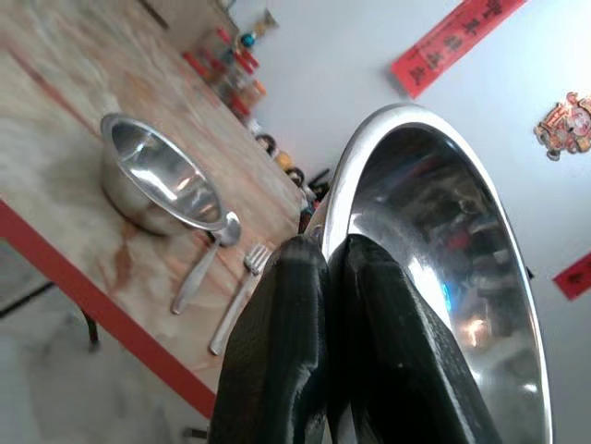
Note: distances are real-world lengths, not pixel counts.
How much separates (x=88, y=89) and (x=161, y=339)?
306mm

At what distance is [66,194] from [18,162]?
3.4 cm

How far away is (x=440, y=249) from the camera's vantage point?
205mm

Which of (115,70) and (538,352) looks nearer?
(538,352)

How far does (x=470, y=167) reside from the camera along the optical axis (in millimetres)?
182

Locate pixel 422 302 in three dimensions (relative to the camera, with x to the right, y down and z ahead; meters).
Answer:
(0.022, 0.015, 0.069)

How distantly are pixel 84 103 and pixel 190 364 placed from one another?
28.4cm

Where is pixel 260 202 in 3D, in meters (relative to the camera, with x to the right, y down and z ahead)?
(-0.069, -0.034, 0.665)

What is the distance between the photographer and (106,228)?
10.68 inches

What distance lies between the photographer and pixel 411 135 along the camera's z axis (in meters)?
0.15

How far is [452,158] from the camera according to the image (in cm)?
17.5

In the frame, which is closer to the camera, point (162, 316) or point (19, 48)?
point (162, 316)

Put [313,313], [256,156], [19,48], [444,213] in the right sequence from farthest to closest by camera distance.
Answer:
[256,156]
[19,48]
[444,213]
[313,313]

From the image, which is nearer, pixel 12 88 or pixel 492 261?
pixel 492 261

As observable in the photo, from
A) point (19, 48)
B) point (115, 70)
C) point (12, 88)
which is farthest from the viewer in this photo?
point (115, 70)

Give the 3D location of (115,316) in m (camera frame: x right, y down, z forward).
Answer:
(-0.118, 0.061, 0.239)

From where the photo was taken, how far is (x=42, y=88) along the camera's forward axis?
33.2 centimetres

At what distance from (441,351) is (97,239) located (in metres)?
0.26

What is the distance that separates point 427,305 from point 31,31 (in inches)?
19.29

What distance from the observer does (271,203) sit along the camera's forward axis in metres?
0.73

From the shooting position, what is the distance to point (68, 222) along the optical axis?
0.808 feet

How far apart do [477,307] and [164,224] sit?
233 mm

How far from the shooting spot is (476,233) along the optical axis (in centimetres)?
20.4
